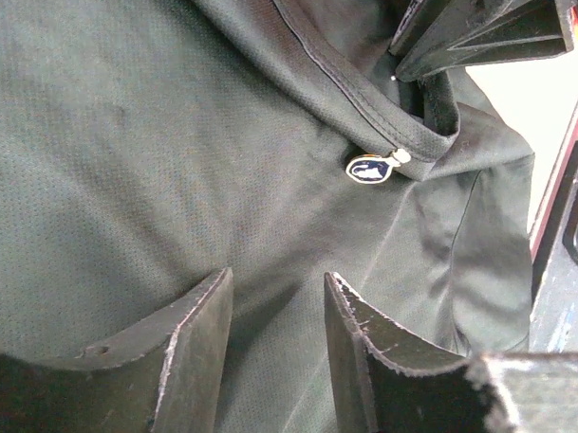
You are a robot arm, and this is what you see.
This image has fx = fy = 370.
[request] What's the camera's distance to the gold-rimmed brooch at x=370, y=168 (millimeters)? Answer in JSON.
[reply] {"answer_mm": 182}
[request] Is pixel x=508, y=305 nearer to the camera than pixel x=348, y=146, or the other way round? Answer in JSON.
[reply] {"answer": "pixel x=348, y=146"}
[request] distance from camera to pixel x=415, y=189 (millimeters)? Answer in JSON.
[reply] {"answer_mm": 216}
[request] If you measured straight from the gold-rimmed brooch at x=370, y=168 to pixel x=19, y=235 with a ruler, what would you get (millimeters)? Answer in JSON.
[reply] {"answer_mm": 143}
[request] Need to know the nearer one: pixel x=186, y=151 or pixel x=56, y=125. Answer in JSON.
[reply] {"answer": "pixel x=56, y=125"}
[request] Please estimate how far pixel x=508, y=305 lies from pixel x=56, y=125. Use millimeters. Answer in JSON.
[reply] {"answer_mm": 295}
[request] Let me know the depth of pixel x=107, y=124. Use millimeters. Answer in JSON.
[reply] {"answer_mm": 127}
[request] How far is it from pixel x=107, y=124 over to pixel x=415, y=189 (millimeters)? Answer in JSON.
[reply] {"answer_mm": 164}
